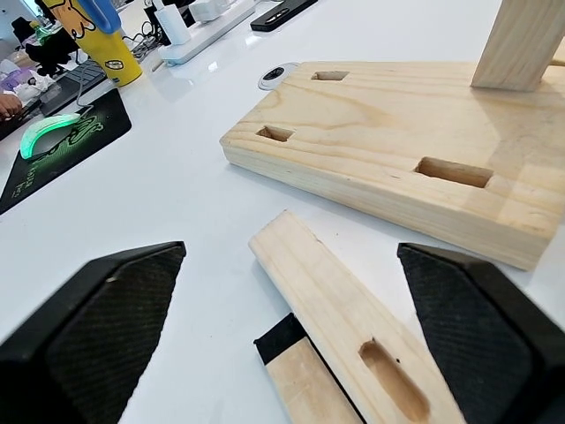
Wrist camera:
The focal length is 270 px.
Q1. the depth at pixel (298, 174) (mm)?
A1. It's roughly 196 mm from the lens.

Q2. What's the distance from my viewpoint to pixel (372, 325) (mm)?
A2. Pixel (372, 325) sits about 118 mm away.

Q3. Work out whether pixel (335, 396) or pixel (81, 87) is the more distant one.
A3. It would be pixel (81, 87).

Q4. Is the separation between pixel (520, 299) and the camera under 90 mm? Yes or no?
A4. Yes

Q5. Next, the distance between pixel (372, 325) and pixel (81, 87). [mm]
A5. Somewhere around 882 mm.

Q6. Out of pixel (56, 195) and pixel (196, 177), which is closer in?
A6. It's pixel (196, 177).

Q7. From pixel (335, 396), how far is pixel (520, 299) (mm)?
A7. Roughly 86 mm.

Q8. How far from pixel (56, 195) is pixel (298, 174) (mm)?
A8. About 359 mm, straight-line.

